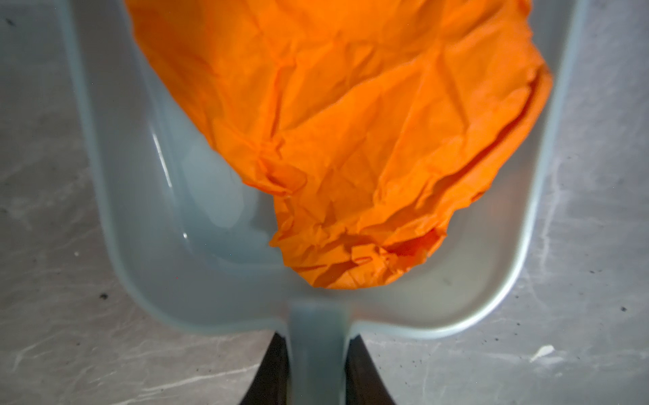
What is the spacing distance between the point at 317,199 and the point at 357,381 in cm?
5.1

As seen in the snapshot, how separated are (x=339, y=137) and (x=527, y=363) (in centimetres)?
16.0

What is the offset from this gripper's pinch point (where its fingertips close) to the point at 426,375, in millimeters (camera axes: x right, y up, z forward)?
(61, -40, 31)

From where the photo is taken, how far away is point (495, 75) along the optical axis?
0.055 m

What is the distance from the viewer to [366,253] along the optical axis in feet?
0.234

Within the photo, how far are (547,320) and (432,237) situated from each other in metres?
0.098

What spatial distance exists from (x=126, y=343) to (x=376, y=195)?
13.7cm

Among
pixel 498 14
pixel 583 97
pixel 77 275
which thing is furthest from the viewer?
pixel 77 275

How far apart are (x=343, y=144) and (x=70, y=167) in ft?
0.319

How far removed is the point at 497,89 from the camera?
56 millimetres

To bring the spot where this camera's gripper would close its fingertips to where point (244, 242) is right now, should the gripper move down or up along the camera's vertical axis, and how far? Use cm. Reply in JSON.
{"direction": "up", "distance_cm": 3.5}

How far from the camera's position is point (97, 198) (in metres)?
0.080

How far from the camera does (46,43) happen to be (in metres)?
0.068

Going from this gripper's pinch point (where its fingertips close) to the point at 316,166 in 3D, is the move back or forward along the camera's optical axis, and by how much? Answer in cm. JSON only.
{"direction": "back", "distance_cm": 2.9}

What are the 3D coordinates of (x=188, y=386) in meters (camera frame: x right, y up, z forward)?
(-0.069, -0.095, 0.123)

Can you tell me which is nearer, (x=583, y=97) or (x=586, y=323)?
(x=583, y=97)

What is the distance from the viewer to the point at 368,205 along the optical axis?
6.4 centimetres

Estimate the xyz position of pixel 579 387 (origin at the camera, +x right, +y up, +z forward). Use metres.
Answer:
(0.152, -0.102, 0.132)

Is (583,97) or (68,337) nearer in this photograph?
(583,97)

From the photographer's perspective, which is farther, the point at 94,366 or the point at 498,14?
the point at 94,366

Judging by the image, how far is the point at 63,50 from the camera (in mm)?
69

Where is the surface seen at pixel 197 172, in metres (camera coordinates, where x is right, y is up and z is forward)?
(-0.043, 0.009, 0.082)

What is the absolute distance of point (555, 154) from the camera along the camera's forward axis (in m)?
0.083

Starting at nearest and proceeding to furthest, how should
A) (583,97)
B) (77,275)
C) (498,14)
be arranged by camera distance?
1. (498,14)
2. (583,97)
3. (77,275)

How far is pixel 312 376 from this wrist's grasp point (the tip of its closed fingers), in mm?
21

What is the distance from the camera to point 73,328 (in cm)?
10.7

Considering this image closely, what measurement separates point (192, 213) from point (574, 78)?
0.139 m
